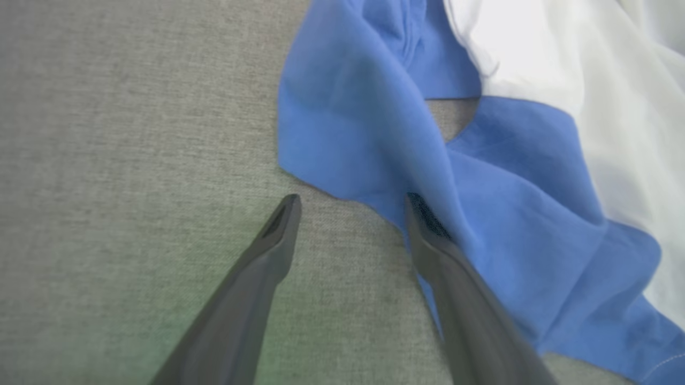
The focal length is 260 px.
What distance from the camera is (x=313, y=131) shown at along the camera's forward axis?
10.3 centimetres

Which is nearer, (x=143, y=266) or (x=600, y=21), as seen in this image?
(x=143, y=266)

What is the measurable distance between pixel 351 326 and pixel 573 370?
11.4 centimetres

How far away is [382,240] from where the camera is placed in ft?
0.355

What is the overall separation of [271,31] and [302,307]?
123mm

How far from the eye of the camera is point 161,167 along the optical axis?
0.097 meters

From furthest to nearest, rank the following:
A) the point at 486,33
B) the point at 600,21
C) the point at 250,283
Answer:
the point at 600,21, the point at 486,33, the point at 250,283

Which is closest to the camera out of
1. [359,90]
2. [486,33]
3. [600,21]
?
[359,90]

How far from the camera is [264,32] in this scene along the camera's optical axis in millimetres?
121

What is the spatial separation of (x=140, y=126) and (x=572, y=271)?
16.5cm

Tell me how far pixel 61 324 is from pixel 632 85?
304 millimetres

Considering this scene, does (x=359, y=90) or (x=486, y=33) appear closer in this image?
(x=359, y=90)

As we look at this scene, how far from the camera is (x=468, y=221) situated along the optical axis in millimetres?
93

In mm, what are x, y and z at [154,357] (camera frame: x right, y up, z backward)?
(-64, -60, -85)

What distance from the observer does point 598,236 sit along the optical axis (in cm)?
8.5

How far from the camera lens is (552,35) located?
13.8 cm

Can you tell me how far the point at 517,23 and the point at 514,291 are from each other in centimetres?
12.7

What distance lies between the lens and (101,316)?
8.4 cm

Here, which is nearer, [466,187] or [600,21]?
[466,187]

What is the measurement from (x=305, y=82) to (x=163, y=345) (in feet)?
0.348

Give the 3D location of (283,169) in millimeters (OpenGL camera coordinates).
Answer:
(-24, 6, -106)

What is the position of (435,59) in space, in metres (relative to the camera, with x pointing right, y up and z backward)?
(0.046, 0.061, -0.127)

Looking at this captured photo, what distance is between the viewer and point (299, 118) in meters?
0.103
